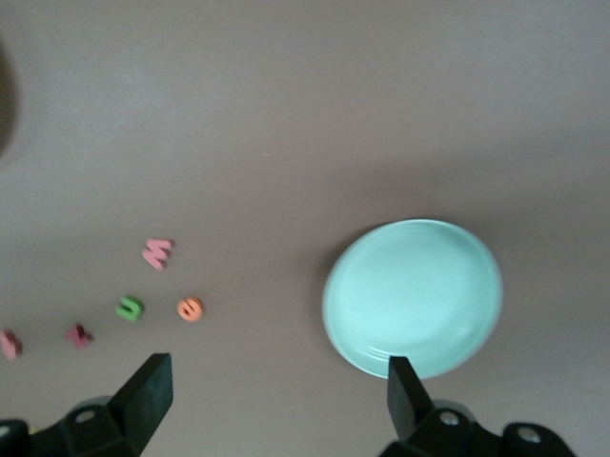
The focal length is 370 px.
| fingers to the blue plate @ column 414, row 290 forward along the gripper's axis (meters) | 0.262 |
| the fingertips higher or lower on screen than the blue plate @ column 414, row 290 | lower |
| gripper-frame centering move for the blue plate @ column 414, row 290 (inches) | right: 5.4; down: 1.7 |
